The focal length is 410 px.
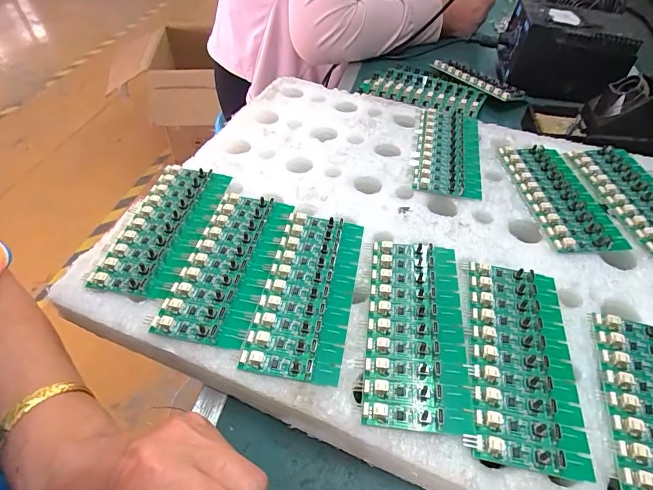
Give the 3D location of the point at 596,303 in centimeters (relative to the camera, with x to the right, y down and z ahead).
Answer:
(19.4, 4.2, 29.3)

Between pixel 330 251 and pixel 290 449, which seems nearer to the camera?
pixel 290 449

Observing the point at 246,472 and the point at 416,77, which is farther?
the point at 416,77

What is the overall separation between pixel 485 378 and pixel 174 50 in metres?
1.861

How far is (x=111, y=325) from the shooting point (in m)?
0.275

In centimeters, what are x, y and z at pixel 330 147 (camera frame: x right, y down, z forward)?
(0.4, -9.9, 41.6)

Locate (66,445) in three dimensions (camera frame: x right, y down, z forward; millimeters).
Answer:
(-139, 107, 218)

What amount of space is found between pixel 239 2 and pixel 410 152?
53.1cm

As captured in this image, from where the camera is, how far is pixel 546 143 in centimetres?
42.2

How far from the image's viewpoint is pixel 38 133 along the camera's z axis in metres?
2.004

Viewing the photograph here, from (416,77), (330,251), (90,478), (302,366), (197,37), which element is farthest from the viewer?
(197,37)

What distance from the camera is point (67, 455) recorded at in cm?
21.2

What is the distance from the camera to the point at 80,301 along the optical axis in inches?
11.29

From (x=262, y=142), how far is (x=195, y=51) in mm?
1430

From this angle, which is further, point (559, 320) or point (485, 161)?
point (485, 161)

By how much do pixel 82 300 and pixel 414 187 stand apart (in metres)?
0.282

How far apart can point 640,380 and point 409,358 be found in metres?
0.141

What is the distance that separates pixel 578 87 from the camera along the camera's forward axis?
538mm

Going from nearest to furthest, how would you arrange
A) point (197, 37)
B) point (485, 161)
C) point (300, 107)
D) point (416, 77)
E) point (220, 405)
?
point (220, 405)
point (485, 161)
point (300, 107)
point (416, 77)
point (197, 37)

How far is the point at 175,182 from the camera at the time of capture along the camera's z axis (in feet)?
1.200

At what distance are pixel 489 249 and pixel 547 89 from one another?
13.76 inches

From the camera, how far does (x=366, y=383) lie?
24.4 cm

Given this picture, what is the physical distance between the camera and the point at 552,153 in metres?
0.411
